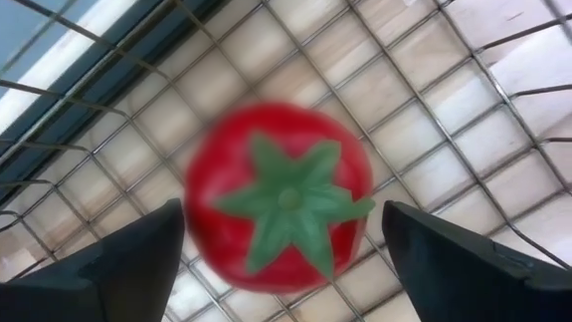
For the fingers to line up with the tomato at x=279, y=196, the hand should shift 0.3 cm to the left.
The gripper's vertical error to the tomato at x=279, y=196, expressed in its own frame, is 1.2 cm up.
